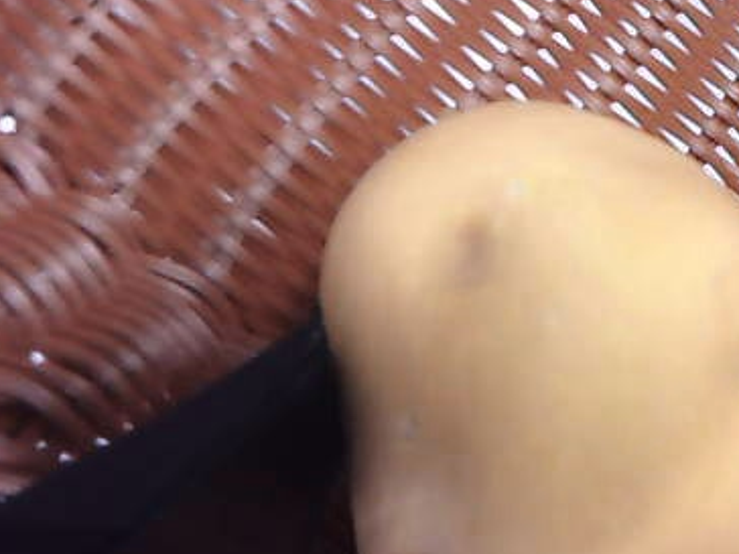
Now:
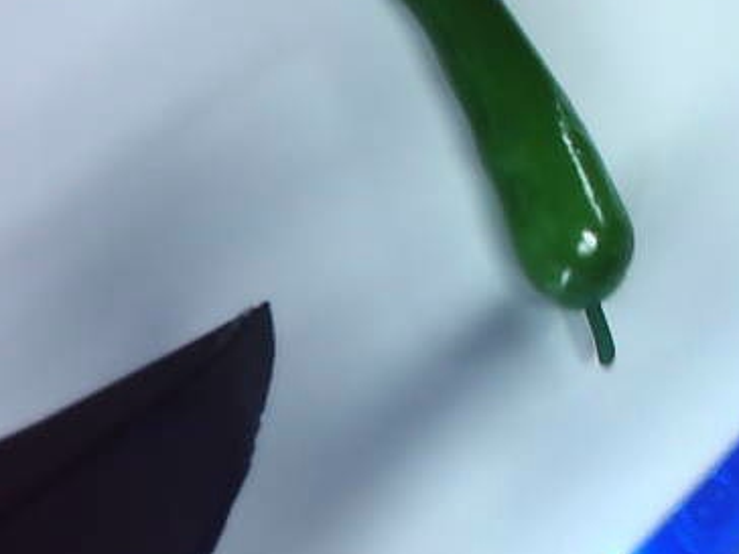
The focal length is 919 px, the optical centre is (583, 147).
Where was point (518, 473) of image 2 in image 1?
out of view
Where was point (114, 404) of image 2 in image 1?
on the gripper
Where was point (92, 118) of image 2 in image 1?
out of view
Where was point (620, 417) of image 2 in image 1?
out of view
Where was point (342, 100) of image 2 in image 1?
out of view
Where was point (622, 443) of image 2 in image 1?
out of view
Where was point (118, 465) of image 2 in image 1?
on the gripper
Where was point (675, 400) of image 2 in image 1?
out of view
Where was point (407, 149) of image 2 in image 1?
out of view
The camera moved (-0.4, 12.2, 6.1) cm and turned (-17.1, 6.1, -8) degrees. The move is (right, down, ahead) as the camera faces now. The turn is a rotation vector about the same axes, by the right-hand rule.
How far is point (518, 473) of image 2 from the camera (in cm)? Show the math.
In image 1: out of view, so can't triangulate
Estimated depth ≈ 24.2 cm
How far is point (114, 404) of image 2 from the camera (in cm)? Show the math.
In image 1: it moves with the camera, so can't triangulate
Estimated depth ≈ 8.8 cm
